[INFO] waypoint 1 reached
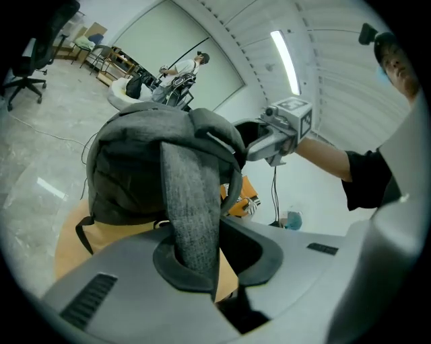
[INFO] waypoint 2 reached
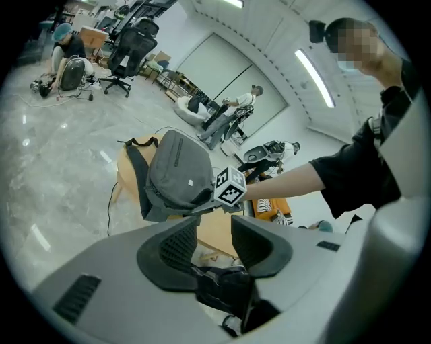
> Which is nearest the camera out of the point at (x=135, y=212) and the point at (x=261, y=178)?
the point at (x=135, y=212)
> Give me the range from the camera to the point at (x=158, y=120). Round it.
about 1.5 m
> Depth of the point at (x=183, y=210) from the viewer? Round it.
about 0.3 m
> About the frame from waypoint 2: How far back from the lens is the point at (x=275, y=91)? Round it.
about 2.4 m
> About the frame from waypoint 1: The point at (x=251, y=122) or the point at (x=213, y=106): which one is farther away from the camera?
the point at (x=213, y=106)
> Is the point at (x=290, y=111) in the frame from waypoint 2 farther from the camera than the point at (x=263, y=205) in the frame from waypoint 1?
yes
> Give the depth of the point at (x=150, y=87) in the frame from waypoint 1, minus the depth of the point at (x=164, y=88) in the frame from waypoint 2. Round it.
-0.6 m
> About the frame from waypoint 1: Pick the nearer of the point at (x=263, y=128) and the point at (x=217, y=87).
the point at (x=263, y=128)
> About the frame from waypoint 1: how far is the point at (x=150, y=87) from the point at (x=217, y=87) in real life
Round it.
about 1.8 m
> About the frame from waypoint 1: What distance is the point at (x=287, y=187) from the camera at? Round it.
about 1.9 m
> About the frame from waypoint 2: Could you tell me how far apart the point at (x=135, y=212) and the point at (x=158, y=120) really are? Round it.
about 1.5 m
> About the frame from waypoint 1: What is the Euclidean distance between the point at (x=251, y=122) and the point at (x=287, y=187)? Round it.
about 2.3 m
